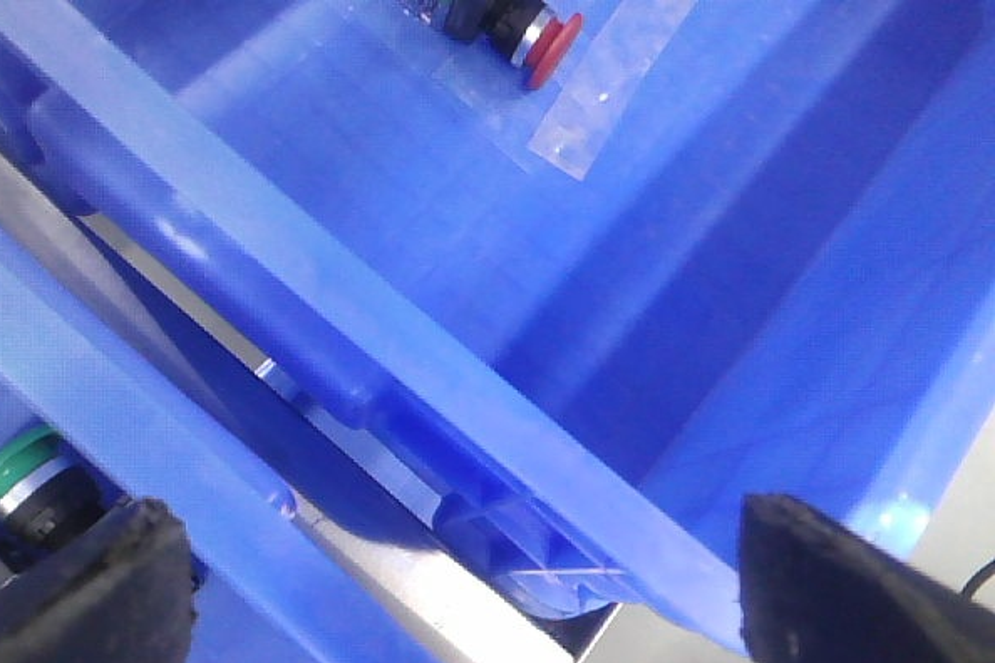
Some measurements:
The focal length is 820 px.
What's the distance from my viewpoint to the blue crate at (x=706, y=317)? A rough figure will do.
38cm.
Is the blue crate at (x=706, y=317) found on the right side of the jaws from the camera's view? (Y/N)
Y.
